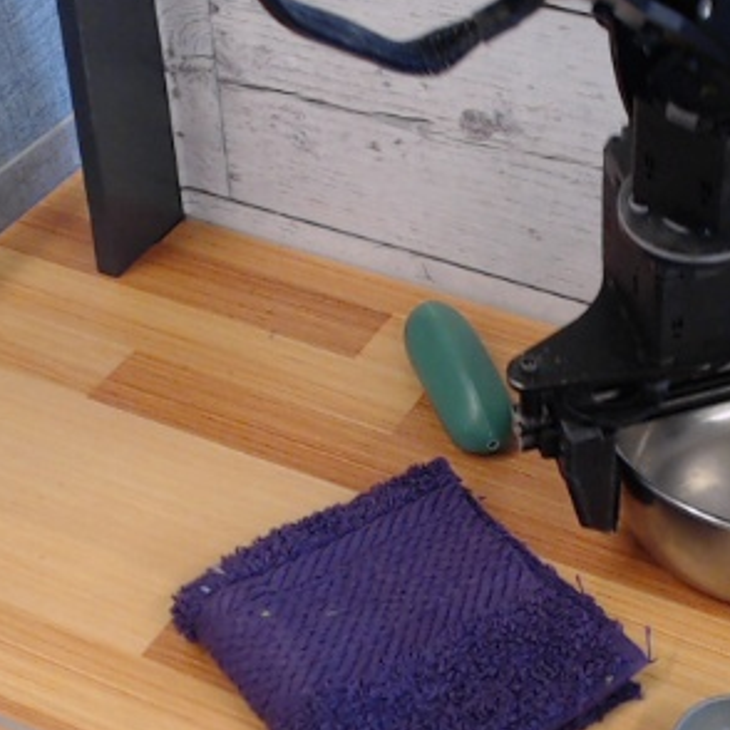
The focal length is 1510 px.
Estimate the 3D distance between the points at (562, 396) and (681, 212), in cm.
6.7
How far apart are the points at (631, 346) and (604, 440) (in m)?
0.028
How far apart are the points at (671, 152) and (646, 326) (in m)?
0.054
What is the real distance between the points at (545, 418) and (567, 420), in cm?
0.9
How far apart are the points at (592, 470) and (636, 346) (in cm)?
4.0
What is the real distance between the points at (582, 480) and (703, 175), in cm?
10.5
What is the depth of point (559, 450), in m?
0.421
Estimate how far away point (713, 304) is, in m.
0.392
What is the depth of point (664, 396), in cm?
42.6
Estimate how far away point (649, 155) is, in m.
0.362
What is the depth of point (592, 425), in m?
0.415
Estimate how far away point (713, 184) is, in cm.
35.5
